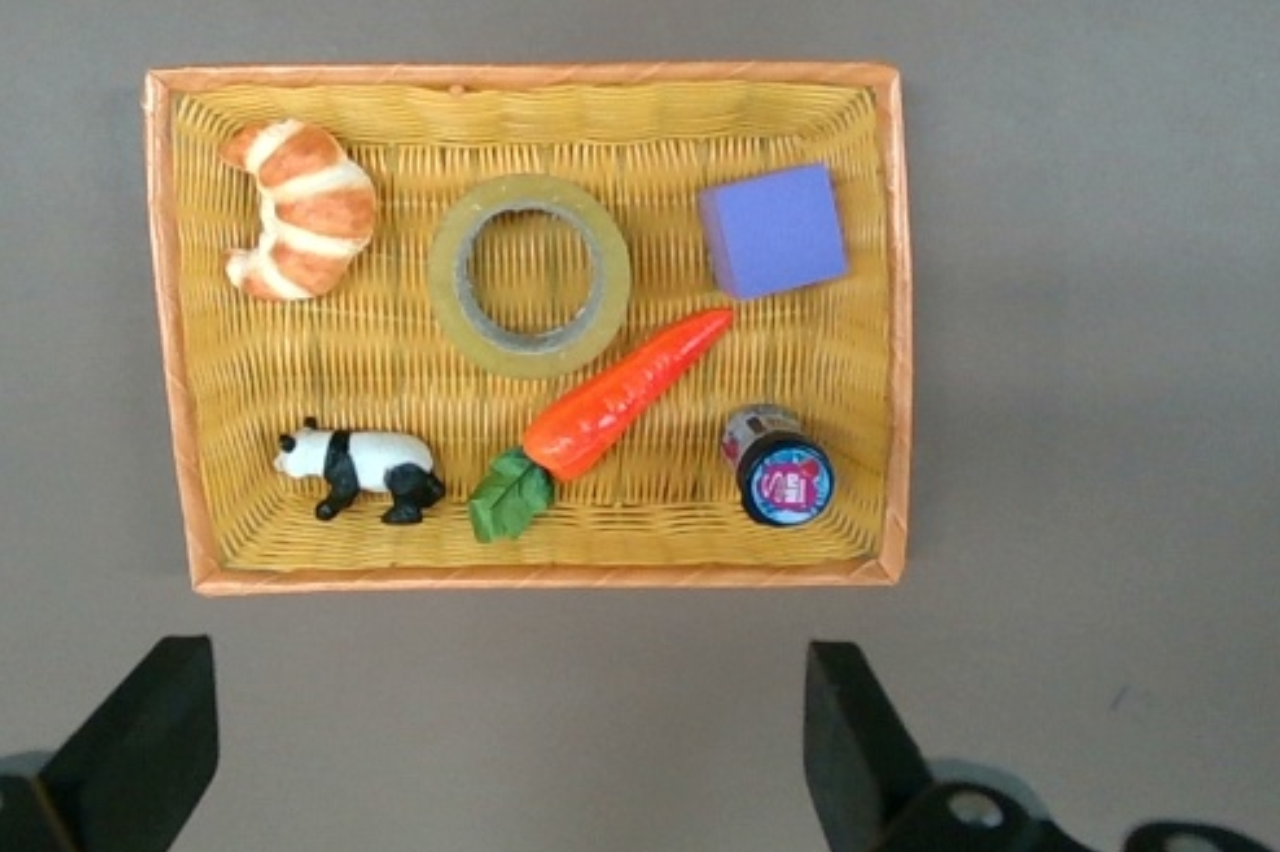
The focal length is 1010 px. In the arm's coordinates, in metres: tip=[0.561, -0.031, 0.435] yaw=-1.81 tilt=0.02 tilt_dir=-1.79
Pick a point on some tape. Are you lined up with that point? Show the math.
Tape: pixel (540, 356)
Going straight down, the gripper lands at: (544, 372)
Error right in the image ≈ -0.001 m
Error up in the image ≈ 0.010 m
Image right, in the arm's axes = (cos(yaw), sin(yaw)) = (cos(-1.81), sin(-1.81)) = (-0.237, -0.972)
Image up, in the arm's axes = (-sin(yaw), cos(yaw)) = (0.972, -0.237)
Move = error right * image right + error up * image up = -0.001 * (-0.237, -0.972) + 0.010 * (0.972, -0.237) = (0.010, -0.001) m
New position = tip + move = (0.561, -0.031) + (0.010, -0.001) = (0.571, -0.032) m
Length of the move = sqrt(0.010^2 + (-0.001)^2) = 0.010 m
Lined up (within 0.02 m)? 0.010 < 0.02, so yes
